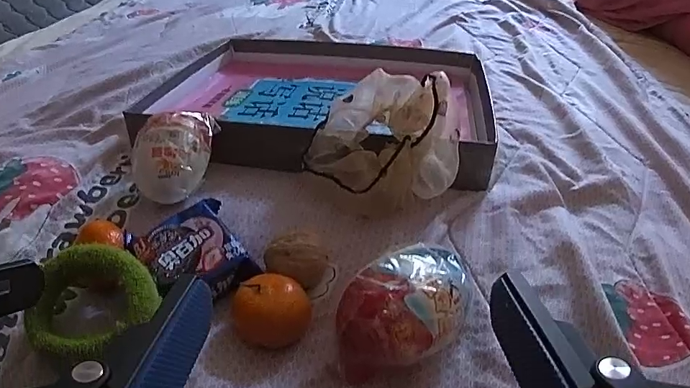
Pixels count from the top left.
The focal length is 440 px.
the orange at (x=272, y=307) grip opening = 0.04 m
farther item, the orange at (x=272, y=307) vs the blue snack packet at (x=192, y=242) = The blue snack packet
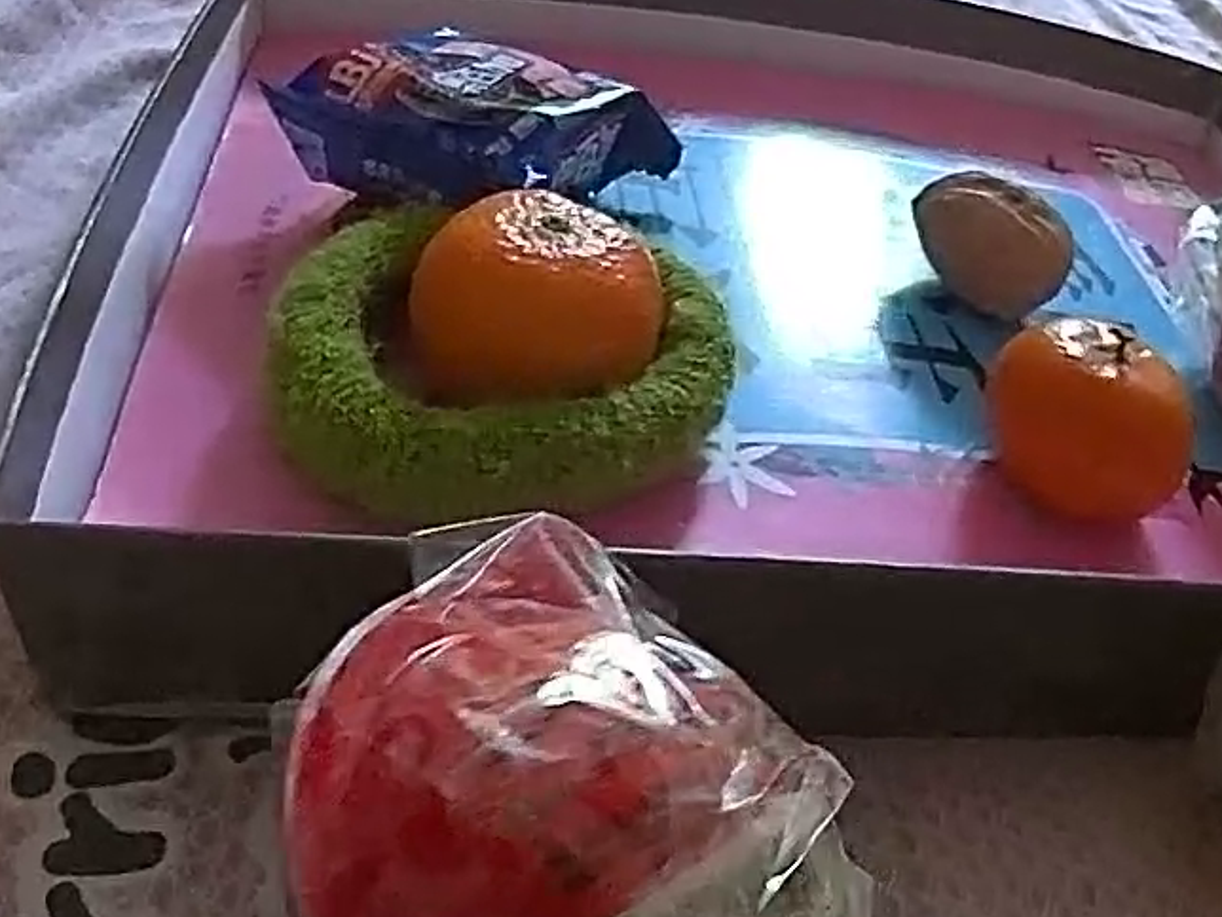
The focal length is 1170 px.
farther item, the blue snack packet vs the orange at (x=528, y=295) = The blue snack packet
